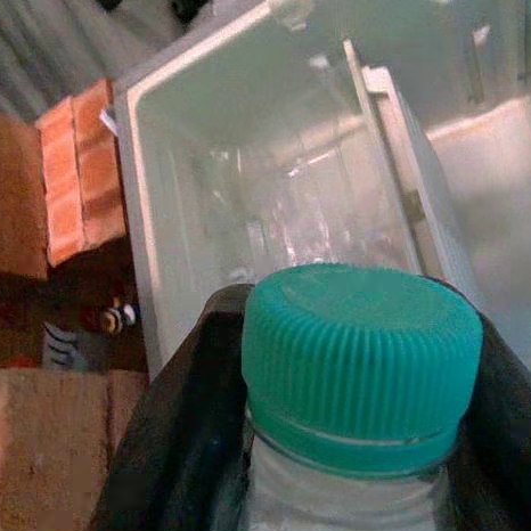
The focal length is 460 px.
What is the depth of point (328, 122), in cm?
49.1
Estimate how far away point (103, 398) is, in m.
0.388
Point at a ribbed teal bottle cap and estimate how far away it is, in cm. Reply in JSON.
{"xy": [361, 356], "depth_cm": 5.6}
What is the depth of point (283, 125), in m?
0.521
